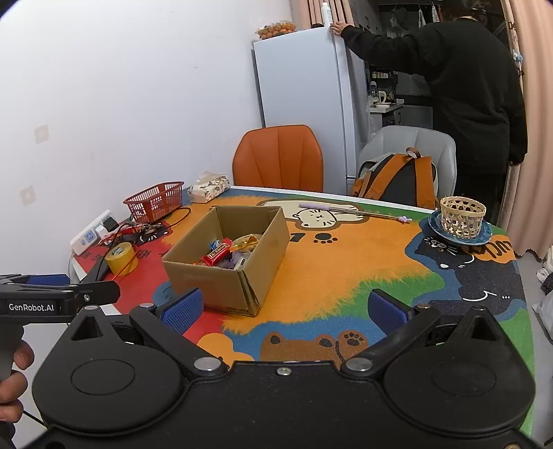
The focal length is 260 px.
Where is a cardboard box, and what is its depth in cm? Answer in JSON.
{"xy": [229, 290], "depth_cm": 36.5}
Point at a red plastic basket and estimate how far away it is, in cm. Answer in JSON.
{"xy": [154, 203], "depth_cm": 74.2}
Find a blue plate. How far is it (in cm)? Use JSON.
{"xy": [434, 220], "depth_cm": 52.6}
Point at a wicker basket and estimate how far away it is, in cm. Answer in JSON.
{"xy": [463, 214], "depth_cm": 42.7}
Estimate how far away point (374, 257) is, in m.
0.492
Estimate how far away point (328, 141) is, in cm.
131.5
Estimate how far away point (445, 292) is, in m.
0.373
